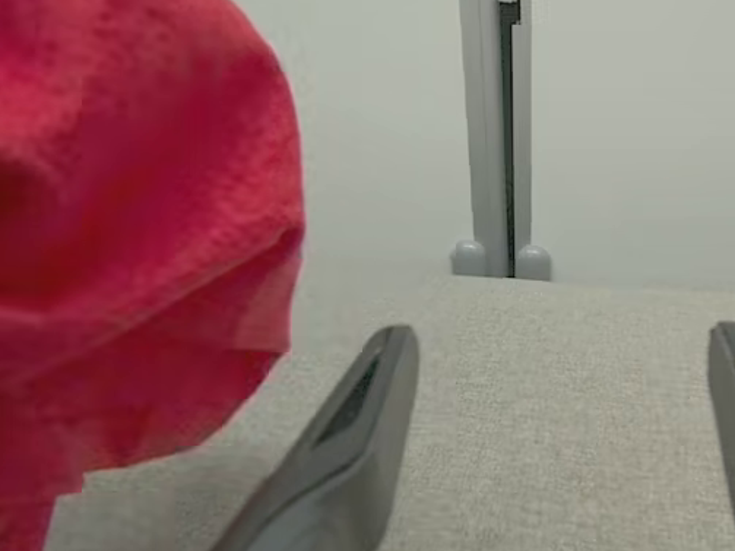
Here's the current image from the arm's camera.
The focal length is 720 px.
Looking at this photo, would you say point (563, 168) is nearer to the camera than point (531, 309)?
no
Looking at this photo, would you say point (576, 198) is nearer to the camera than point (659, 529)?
no
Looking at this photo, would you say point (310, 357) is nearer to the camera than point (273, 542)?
no
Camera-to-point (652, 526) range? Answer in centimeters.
approx. 24 centimetres
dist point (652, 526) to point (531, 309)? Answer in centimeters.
approx. 16 centimetres
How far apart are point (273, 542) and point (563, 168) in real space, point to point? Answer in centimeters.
approx. 66 centimetres
